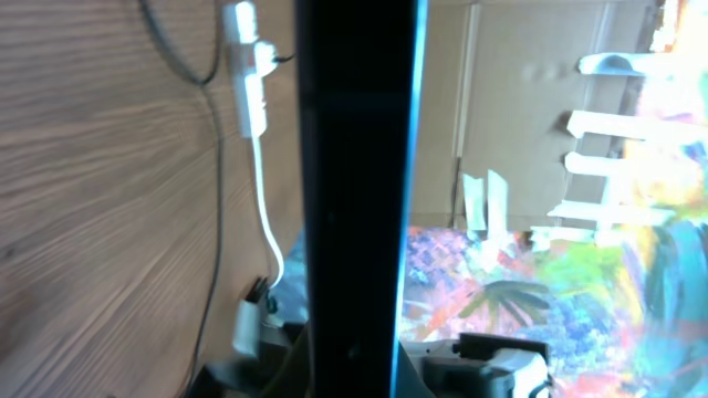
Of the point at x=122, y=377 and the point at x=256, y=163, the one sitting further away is the point at x=256, y=163.
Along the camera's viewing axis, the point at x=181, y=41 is 17.0 in out.
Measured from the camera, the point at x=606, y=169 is 37.3 in away.
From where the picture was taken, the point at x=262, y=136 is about 27.9 in away.
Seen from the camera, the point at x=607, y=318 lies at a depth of 45.1 in.
